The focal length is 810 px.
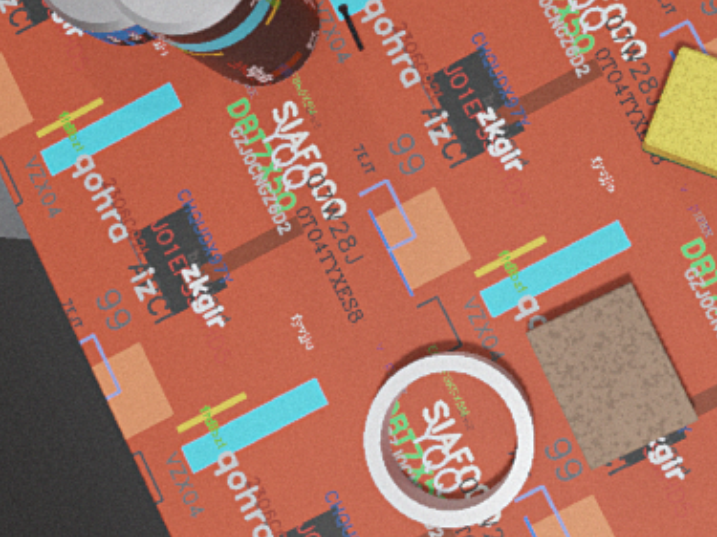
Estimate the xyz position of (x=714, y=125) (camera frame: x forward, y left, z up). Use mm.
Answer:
(409, -190, 77)

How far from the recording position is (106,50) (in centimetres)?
52.6

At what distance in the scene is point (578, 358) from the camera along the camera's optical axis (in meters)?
0.43

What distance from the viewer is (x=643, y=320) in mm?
424

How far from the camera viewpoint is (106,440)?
1012mm

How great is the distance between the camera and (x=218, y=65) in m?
0.45

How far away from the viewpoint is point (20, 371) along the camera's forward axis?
94.1cm

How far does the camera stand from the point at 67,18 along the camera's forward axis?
0.49m

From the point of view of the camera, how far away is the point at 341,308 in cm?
48.7

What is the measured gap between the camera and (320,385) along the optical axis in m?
0.49
